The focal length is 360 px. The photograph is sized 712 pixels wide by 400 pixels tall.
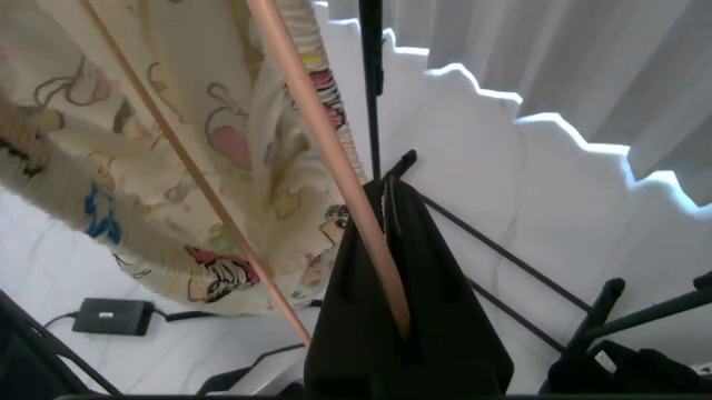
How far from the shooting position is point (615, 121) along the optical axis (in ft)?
3.70

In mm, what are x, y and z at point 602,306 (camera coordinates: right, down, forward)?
(681, 294, 967)

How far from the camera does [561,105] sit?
1234mm

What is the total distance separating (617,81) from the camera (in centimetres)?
103.7

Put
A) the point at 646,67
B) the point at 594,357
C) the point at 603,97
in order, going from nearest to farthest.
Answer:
the point at 594,357, the point at 646,67, the point at 603,97

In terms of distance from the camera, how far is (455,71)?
4.705 feet

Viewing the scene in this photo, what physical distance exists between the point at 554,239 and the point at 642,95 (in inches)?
19.01

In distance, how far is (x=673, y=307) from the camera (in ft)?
2.06

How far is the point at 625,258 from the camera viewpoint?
41.33 inches

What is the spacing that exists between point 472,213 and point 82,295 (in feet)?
4.10

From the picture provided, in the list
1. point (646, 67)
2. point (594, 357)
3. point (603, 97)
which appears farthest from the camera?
point (603, 97)

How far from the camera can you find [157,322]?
104.8 cm

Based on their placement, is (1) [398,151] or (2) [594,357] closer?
(2) [594,357]

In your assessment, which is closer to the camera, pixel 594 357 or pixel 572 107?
pixel 594 357

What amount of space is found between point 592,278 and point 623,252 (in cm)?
13.4

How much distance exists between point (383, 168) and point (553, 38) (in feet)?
2.13

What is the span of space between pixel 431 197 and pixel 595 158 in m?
0.58

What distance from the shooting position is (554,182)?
1185mm

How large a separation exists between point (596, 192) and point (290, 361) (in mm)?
1069

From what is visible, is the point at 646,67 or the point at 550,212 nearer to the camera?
the point at 646,67

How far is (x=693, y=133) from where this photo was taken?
0.98 m

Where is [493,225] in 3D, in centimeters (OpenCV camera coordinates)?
(44.5, 8.3, 113.9)

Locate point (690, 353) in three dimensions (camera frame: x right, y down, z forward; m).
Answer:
(0.886, 0.409, 0.927)
